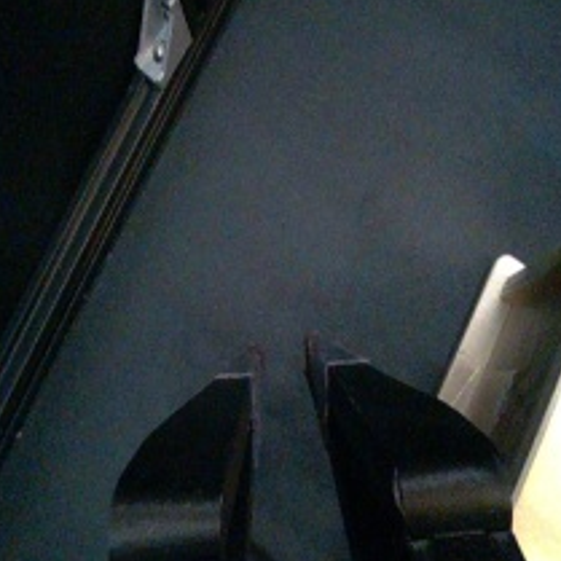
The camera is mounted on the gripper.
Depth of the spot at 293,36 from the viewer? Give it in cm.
26.0 centimeters
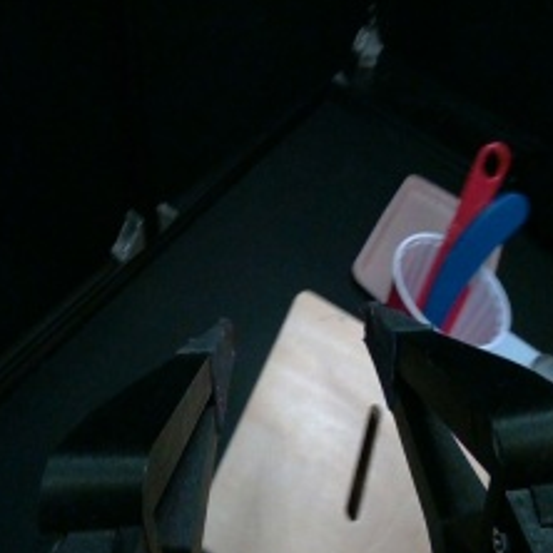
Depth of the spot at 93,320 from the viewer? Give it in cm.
39.7 centimeters
